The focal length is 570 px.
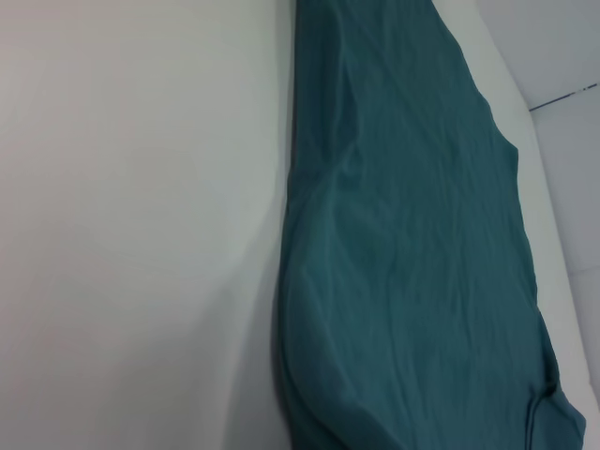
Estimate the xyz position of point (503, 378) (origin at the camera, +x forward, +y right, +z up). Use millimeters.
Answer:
(478, 174, -124)

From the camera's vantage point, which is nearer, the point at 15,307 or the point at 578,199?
the point at 15,307

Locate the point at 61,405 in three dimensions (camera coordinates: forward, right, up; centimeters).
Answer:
(15.4, -6.2, -4.7)

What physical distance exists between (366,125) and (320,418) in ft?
0.73

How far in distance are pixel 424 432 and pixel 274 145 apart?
0.18 m

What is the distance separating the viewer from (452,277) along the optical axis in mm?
448

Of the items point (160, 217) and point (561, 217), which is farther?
point (561, 217)

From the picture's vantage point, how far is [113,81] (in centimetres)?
20.7

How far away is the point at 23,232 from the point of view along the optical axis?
0.16m

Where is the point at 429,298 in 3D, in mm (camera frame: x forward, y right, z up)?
(392, 93, -48)

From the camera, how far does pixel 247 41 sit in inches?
11.72

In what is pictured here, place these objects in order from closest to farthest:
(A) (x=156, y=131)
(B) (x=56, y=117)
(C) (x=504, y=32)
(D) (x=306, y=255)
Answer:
(B) (x=56, y=117), (A) (x=156, y=131), (D) (x=306, y=255), (C) (x=504, y=32)

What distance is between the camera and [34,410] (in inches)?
5.81

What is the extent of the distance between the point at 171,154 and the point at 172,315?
64 millimetres

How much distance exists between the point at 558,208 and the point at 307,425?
94.3 centimetres

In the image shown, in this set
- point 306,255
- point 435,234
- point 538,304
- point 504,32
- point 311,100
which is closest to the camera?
point 306,255

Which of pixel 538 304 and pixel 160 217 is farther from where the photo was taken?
pixel 538 304

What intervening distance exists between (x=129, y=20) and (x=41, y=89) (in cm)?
6.0

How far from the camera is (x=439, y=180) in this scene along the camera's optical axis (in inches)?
19.62

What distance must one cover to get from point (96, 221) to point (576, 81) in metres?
1.12

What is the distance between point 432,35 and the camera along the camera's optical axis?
2.054 ft

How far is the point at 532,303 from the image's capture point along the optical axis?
2.102 ft

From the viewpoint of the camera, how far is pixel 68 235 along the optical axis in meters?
0.17
